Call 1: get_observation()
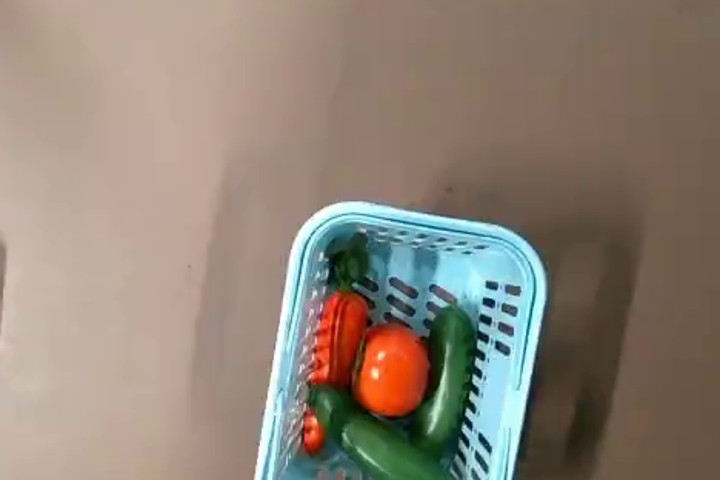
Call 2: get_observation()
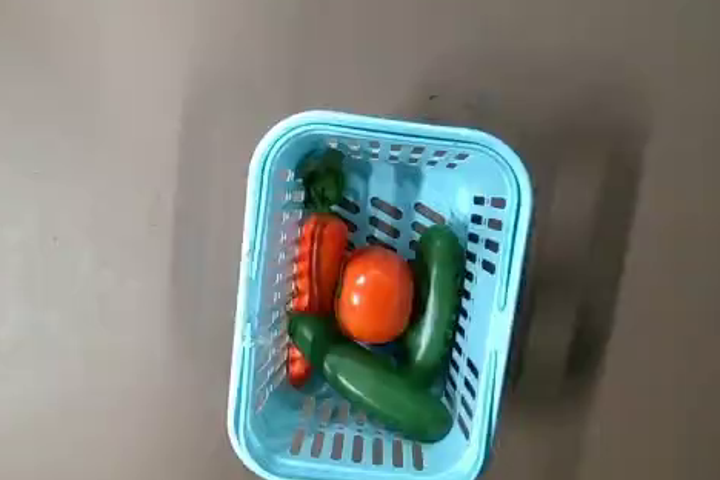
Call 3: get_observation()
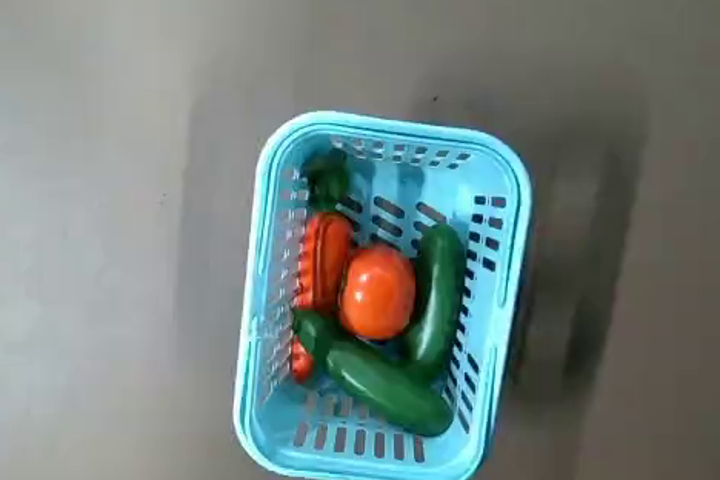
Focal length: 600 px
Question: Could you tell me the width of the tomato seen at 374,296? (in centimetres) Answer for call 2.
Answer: 6.6 centimetres.

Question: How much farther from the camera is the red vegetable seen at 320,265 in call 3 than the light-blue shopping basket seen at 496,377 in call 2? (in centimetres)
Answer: 10.6 centimetres.

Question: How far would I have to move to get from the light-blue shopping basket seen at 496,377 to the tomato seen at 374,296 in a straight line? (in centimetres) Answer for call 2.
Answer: 12.5 centimetres.

